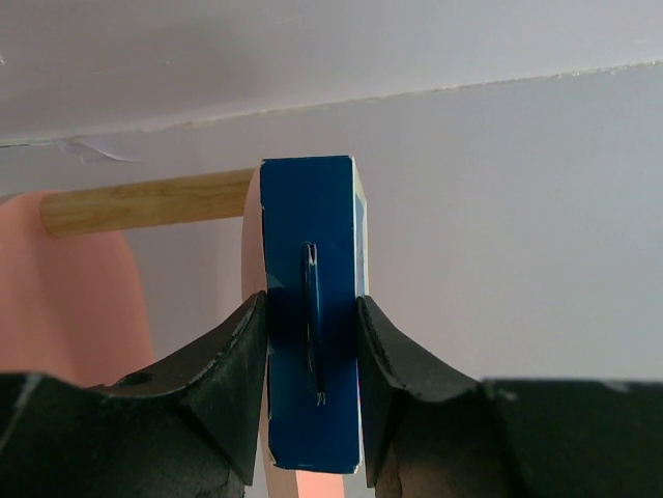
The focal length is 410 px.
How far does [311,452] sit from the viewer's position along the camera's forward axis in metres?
0.149

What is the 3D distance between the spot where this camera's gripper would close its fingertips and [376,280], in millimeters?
267

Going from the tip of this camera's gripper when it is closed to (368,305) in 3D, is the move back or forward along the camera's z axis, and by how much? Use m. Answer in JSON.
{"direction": "back", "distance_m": 0.021}

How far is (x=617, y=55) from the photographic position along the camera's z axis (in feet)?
1.039

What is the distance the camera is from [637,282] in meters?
0.384

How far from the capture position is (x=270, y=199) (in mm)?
145

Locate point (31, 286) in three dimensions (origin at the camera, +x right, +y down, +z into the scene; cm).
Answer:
(-18.5, 2.1, 25.0)

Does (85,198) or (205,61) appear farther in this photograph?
(85,198)

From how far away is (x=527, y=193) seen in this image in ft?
1.256

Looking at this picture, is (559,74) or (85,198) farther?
(559,74)

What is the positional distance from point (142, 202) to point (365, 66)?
6.61 inches

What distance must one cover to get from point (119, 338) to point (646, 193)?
486mm

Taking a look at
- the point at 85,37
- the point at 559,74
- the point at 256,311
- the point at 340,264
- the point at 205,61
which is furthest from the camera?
the point at 559,74

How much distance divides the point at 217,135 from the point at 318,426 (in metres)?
0.325

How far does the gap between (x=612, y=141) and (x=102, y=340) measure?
0.470 meters

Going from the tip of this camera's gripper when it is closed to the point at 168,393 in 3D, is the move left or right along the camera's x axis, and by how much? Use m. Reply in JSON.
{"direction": "left", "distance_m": 0.018}

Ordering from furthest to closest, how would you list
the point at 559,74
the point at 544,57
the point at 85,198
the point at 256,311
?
1. the point at 559,74
2. the point at 544,57
3. the point at 85,198
4. the point at 256,311

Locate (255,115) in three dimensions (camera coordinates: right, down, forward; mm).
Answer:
(-71, -132, 391)

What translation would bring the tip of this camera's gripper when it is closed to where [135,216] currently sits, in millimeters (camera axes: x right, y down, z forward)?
(-117, -41, 106)

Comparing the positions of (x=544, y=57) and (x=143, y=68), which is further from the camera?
(x=544, y=57)

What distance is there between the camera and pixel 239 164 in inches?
15.84

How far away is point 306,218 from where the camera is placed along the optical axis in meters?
0.144

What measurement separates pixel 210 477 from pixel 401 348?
0.154 ft

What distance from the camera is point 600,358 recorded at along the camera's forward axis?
0.398 metres

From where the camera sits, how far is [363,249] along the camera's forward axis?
0.158 metres

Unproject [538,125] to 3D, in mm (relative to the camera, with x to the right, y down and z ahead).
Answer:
(192, -118, 371)

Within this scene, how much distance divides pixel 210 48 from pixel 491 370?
1.244 ft
